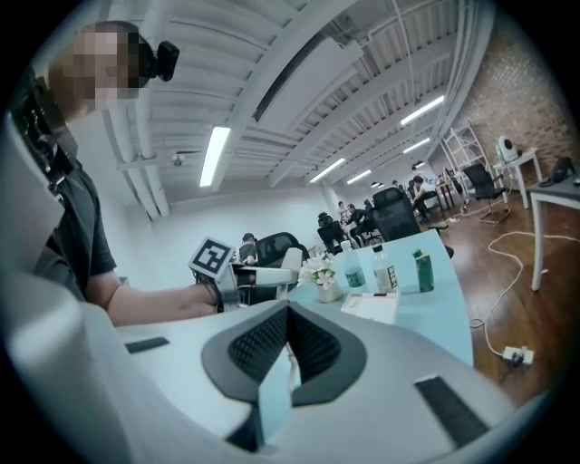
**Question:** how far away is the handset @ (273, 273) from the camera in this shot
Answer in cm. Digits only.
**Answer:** 22.4

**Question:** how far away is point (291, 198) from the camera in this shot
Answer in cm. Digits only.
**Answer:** 412.2

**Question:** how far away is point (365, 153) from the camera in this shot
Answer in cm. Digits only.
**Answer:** 422.7

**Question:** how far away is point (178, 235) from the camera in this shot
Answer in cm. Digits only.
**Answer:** 229.5

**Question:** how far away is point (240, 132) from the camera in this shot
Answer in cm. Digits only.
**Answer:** 166.9

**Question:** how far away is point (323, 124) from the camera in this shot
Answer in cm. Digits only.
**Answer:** 238.2

